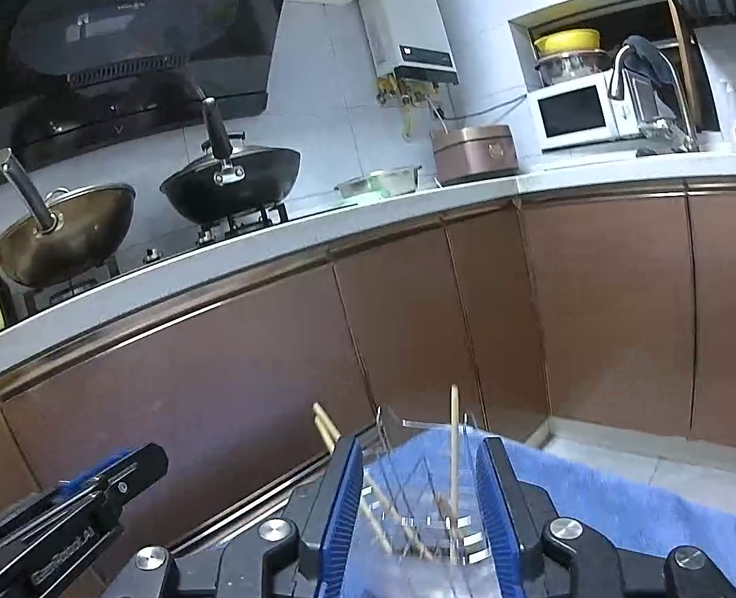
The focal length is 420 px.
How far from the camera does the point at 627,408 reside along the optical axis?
38.25 inches

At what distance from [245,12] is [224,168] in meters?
0.52

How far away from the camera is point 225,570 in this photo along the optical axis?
0.07 meters

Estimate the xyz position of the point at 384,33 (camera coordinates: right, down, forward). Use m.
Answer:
(0.030, -1.006, 1.370)

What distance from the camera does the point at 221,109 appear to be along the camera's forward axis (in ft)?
3.59

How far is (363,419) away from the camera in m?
0.75

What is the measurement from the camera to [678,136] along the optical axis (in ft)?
3.22

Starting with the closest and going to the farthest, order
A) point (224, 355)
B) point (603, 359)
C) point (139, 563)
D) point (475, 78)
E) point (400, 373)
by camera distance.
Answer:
point (139, 563)
point (224, 355)
point (400, 373)
point (603, 359)
point (475, 78)

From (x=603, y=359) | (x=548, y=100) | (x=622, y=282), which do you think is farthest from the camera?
(x=548, y=100)

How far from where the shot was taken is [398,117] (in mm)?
1556

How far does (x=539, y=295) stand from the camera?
1.10 meters

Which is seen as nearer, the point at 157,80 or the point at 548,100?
the point at 157,80

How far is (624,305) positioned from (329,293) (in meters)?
0.72

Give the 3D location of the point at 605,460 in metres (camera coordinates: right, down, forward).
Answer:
(0.686, 0.464, 1.023)

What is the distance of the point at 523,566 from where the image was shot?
0.07m

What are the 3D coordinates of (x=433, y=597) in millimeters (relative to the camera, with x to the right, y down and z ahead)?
(45, 233, 269)

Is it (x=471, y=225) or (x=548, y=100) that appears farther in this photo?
(x=548, y=100)

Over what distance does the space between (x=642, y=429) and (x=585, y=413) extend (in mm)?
190

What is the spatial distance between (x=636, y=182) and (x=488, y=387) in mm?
614

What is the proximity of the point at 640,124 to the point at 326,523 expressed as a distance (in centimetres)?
148.8

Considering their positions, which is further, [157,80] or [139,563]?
[157,80]

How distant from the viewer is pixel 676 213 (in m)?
0.74

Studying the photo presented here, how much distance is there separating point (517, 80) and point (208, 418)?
1.60 meters
